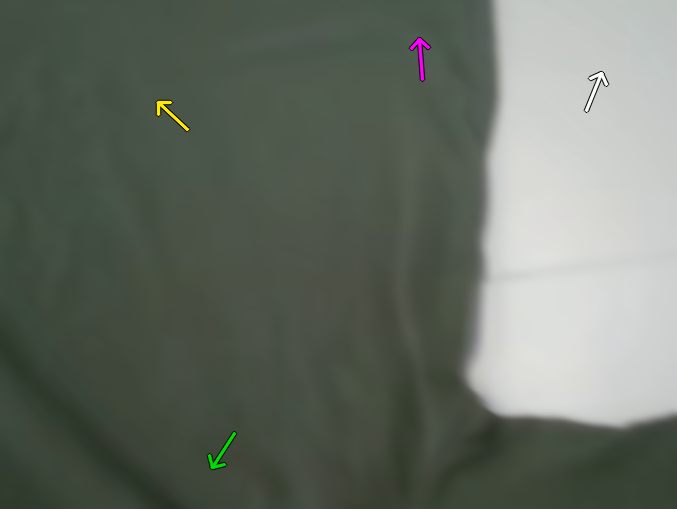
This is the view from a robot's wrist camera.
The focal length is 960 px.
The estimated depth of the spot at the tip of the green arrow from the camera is 14.9 in.
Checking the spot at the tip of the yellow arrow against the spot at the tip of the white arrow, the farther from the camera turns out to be the spot at the tip of the yellow arrow.
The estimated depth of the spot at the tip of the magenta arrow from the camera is 18.8 in.
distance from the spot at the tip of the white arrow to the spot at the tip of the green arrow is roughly 9.2 in
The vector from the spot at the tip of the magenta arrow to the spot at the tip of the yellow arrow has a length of 5.8 in.
